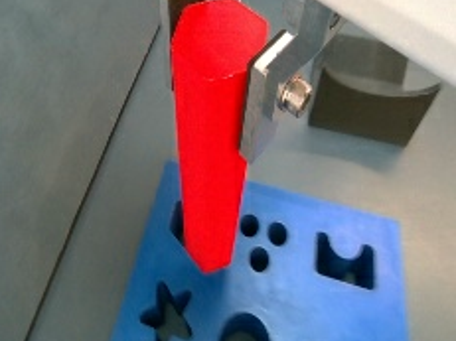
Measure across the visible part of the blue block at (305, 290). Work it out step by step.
Actual size ~ 23.2 cm
Edge pixels: (127, 290), (403, 290)
Size in pixels = 403 - 127 = 276 px
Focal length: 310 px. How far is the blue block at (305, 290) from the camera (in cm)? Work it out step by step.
Distance from the camera = focal length * actual size / size in pixels = 310 * 23.2 / 276 = 26.1 cm
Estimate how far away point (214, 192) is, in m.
0.171
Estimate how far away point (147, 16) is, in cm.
48.8
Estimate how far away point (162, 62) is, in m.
0.471
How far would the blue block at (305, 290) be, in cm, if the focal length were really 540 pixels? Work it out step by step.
Distance from the camera = focal length * actual size / size in pixels = 540 * 23.2 / 276 = 45.4 cm
